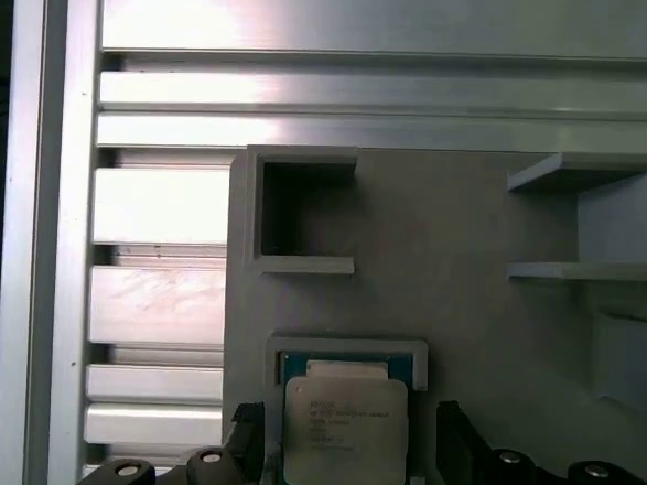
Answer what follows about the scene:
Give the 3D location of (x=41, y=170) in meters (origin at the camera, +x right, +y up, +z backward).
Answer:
(-0.116, 0.030, -0.179)

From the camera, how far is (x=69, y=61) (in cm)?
18.0

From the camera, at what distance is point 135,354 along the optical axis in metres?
0.177

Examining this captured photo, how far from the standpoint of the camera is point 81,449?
0.574 feet

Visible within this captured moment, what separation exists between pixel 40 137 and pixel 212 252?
0.087 m

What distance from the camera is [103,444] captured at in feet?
0.579

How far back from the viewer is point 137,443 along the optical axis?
17.5cm

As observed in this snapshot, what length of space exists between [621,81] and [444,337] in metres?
0.128

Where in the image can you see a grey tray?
[468,305]

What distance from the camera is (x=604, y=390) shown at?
162mm

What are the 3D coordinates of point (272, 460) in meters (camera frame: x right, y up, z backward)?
(-0.018, -0.077, -0.153)

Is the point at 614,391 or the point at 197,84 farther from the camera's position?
the point at 197,84

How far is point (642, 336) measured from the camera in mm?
144

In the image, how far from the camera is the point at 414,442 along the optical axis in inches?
6.33

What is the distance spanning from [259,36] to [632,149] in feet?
0.521

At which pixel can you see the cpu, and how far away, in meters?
(346, 431), 0.150 meters

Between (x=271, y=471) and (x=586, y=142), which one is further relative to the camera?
(x=586, y=142)

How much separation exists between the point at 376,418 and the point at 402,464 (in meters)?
0.019
